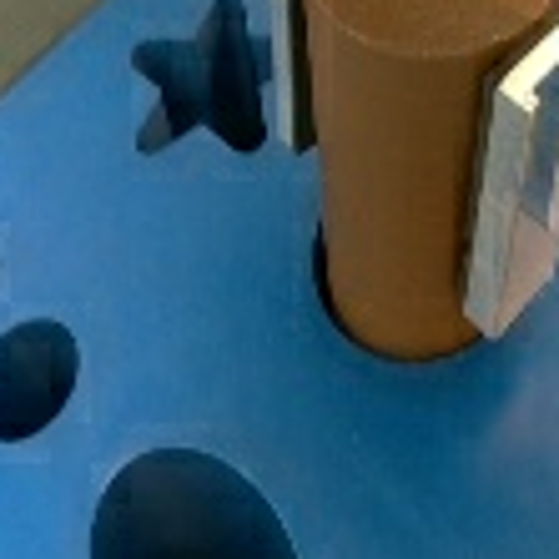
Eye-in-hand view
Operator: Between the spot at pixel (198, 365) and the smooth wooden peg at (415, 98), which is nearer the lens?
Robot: the smooth wooden peg at (415, 98)
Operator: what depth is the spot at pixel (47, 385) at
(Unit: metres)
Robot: about 0.18m
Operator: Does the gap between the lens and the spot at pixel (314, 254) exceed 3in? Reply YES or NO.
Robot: YES
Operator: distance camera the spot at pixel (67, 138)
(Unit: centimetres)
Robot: about 20cm
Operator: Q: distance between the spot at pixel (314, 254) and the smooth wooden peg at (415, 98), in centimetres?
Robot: about 5cm
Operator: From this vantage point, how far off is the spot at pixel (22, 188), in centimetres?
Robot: about 19cm
